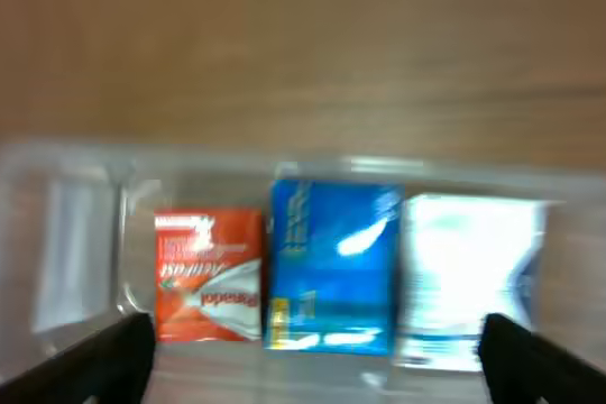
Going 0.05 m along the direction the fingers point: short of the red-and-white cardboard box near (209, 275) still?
Yes.
